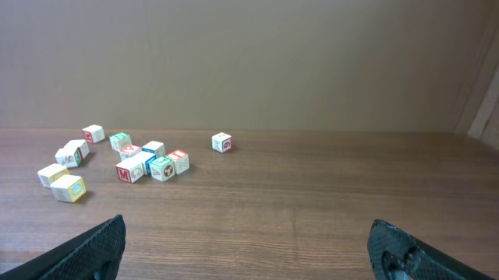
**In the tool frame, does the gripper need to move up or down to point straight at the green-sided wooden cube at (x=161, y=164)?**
down

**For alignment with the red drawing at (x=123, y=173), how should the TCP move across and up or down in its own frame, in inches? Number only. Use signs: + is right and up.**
[-8.3, -6.3]

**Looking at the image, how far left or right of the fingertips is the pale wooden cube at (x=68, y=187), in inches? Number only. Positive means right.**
-10.6

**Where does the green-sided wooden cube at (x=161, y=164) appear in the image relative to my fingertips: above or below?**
above

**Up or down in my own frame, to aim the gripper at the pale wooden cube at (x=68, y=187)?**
down

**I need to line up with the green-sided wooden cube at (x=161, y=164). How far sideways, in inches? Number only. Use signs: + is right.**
-5.8

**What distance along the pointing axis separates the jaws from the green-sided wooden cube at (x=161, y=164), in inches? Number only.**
11.8

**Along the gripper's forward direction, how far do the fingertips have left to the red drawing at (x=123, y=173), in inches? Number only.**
11.5

